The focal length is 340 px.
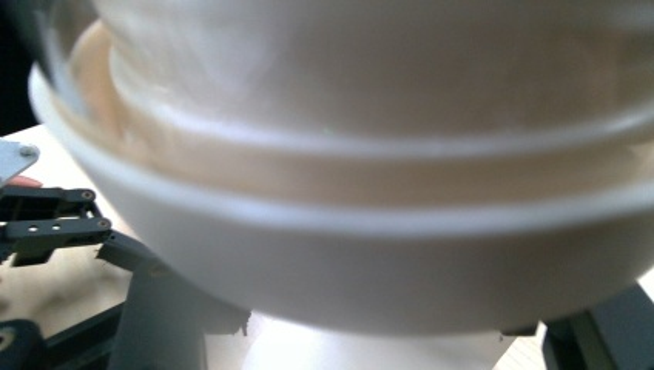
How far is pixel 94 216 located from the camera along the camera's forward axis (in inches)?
8.93

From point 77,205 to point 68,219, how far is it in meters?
0.014

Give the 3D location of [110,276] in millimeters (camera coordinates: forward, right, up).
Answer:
(245, -159, -68)

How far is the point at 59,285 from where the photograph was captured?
240mm

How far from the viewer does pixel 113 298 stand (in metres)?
0.233

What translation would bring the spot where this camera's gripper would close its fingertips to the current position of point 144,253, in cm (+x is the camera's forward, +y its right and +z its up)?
(11.0, -13.0, -3.9)

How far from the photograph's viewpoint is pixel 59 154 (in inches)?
13.81

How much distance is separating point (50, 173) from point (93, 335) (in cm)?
20.8

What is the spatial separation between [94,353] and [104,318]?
20 mm

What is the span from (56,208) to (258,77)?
0.512ft

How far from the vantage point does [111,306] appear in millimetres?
228

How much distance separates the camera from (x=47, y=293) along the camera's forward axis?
23.6cm

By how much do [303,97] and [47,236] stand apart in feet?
0.559

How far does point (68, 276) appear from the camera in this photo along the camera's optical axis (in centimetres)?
24.5

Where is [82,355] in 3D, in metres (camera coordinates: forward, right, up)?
(0.200, -0.146, -0.103)

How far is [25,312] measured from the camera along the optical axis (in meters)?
0.226

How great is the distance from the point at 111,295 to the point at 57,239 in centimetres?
5.8

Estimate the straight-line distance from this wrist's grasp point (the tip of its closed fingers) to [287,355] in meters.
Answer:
0.124

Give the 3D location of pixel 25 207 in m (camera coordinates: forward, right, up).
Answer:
(0.193, -0.174, -0.013)

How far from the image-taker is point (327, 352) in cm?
19.0
